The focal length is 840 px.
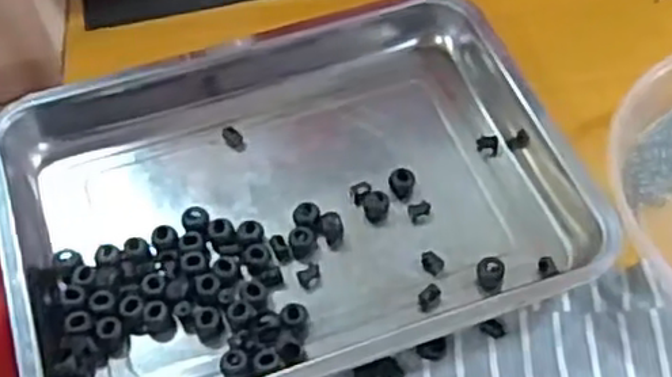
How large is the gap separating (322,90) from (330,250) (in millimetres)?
132

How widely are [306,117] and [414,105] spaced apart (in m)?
0.08

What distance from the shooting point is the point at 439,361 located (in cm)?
49.0

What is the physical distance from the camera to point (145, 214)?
21.78 inches

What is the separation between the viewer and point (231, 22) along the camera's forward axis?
0.67 meters

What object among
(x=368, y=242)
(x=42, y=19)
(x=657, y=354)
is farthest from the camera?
(x=42, y=19)

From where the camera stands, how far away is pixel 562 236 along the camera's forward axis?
524 millimetres

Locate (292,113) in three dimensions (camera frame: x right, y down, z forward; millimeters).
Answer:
(-30, -52, 593)

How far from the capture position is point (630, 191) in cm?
54.7

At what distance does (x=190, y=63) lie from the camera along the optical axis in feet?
2.12

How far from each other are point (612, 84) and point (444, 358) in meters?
0.25

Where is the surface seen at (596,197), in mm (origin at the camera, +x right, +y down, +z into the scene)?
(158, 6, 507)

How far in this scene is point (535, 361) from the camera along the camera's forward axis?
489 millimetres

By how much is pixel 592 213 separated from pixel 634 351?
8.5 cm

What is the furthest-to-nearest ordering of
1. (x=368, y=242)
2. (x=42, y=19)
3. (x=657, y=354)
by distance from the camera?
1. (x=42, y=19)
2. (x=368, y=242)
3. (x=657, y=354)

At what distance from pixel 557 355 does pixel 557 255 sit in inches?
2.55

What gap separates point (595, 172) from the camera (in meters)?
0.53

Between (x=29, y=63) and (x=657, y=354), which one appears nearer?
(x=657, y=354)

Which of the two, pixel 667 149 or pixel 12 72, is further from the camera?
pixel 12 72

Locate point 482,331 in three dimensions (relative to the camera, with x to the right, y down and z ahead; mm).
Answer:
(88, 86, 500)

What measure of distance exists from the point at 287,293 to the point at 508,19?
0.961ft

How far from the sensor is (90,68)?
25.01 inches

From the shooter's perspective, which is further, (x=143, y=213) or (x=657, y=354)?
(x=143, y=213)
